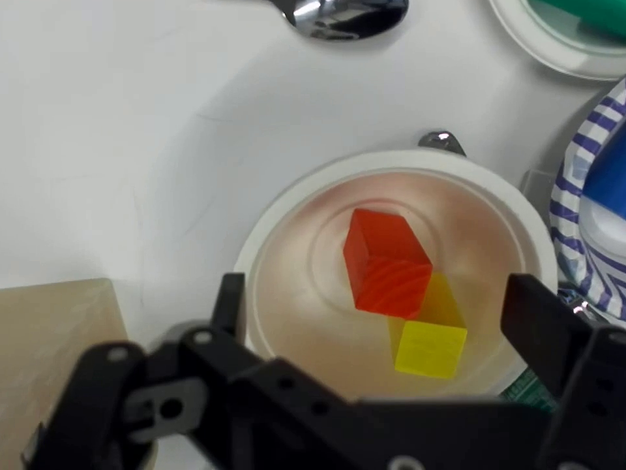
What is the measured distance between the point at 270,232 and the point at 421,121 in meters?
0.10

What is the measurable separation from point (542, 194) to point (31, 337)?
0.907ft

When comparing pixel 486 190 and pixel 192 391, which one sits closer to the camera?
pixel 192 391

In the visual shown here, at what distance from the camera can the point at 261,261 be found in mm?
230

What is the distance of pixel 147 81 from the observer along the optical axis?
24.0 cm

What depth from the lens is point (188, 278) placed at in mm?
284

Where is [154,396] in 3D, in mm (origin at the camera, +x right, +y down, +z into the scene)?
(-37, 37, 108)

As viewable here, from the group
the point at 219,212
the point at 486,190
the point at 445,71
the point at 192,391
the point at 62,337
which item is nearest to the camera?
the point at 192,391

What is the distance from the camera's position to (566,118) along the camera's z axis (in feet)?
0.85

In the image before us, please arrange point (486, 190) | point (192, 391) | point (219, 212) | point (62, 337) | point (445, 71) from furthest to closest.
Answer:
point (219, 212)
point (445, 71)
point (62, 337)
point (486, 190)
point (192, 391)

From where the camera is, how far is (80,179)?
0.26 meters

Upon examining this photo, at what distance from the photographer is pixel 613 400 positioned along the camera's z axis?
3.56 inches

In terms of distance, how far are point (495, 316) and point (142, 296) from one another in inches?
7.87

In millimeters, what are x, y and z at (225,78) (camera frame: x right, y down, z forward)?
(-45, -80, 242)

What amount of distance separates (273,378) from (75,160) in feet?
0.69

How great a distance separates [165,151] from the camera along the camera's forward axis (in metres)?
0.25

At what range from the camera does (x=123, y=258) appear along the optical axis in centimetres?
27.7

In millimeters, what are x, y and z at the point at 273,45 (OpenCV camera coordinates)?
(-20, -94, 237)

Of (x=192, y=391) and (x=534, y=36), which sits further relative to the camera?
(x=534, y=36)

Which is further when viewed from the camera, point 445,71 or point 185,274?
point 185,274

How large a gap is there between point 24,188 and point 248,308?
144 millimetres

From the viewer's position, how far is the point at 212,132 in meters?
0.25

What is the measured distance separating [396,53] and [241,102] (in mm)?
82
